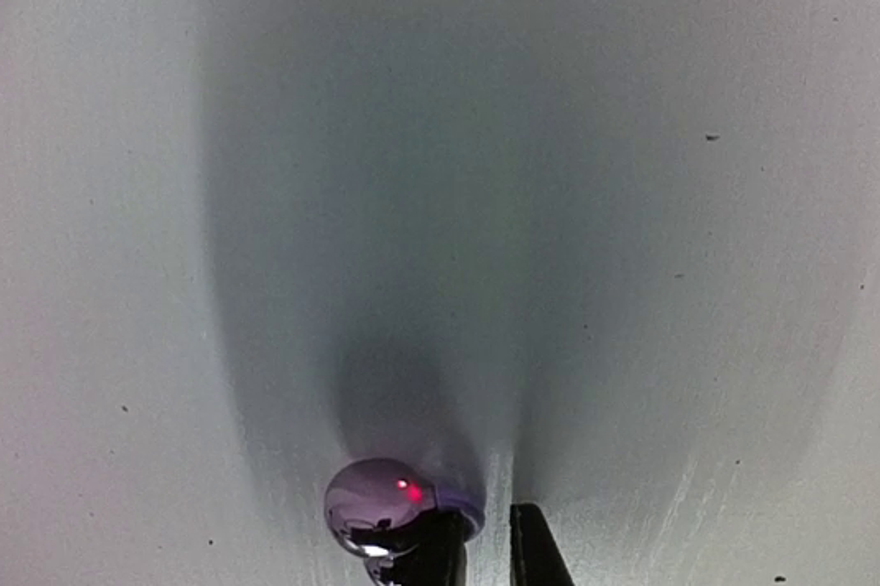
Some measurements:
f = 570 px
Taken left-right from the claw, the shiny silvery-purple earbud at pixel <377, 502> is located 1.9cm to the left.
